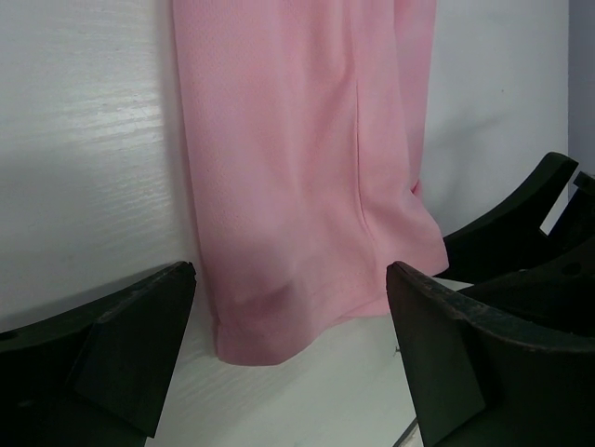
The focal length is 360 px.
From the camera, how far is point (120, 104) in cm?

13.0

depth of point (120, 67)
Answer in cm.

12.9

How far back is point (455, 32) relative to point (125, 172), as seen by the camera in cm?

16.6

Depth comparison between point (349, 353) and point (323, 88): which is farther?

point (349, 353)

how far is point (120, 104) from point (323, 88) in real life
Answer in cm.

9.4

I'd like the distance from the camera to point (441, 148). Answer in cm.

29.5

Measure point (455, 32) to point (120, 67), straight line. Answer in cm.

27.7

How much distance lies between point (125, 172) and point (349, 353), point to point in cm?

17.0

